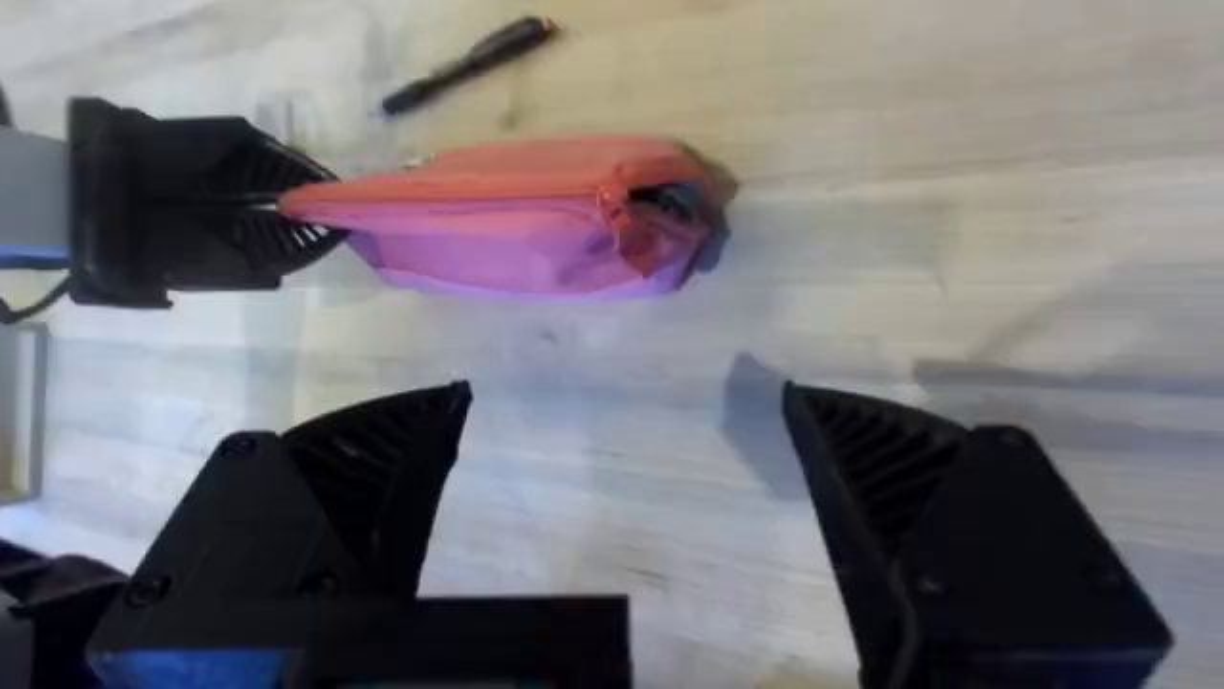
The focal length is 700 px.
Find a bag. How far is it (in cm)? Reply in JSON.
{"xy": [570, 219], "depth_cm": 29.6}
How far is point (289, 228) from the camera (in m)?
0.372
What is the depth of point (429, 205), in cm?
32.2
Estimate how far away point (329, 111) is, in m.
0.487
